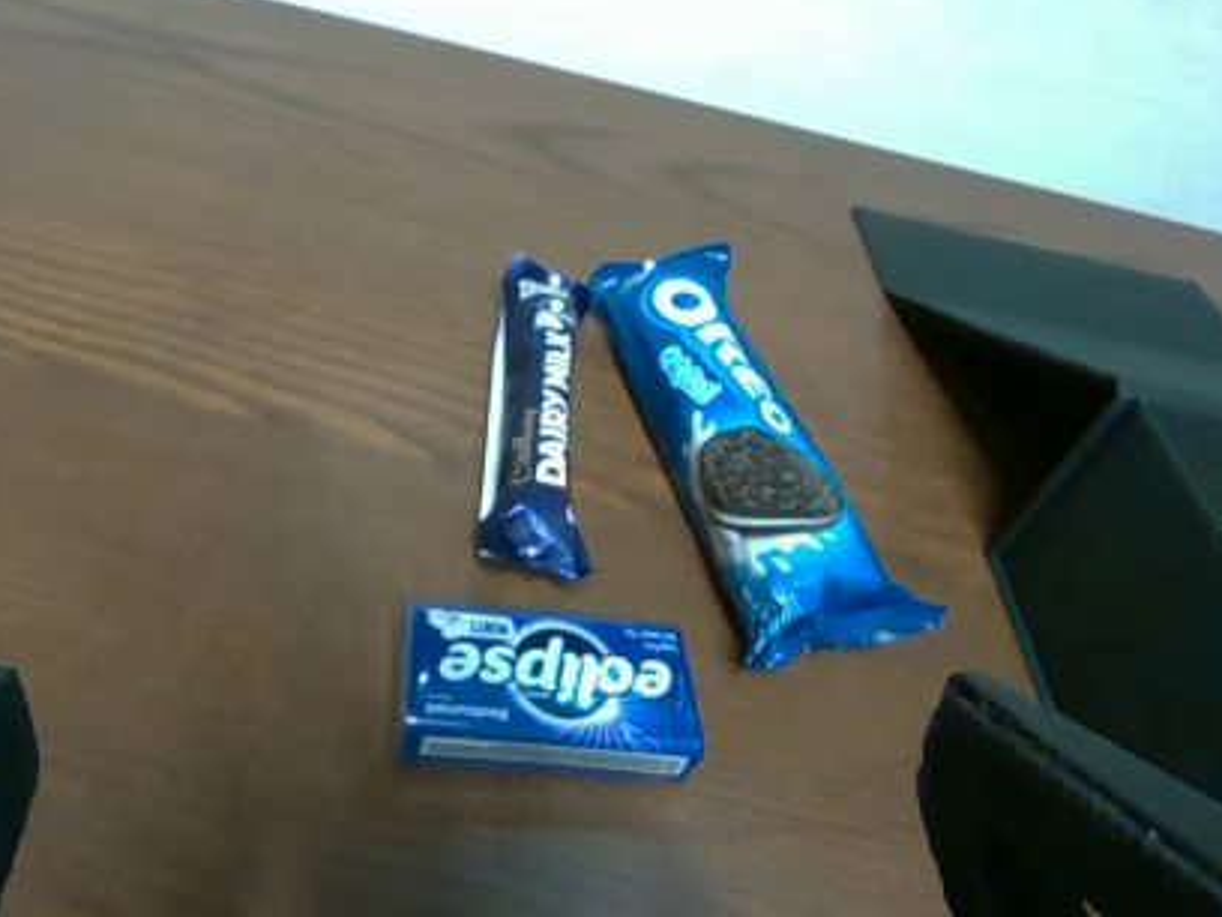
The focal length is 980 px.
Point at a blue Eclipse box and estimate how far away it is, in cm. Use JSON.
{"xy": [555, 693], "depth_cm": 24.6}
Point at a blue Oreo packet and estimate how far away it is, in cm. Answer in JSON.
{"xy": [813, 597], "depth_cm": 27.0}
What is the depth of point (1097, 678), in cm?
28.2
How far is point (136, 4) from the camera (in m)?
0.557
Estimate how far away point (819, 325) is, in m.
0.437
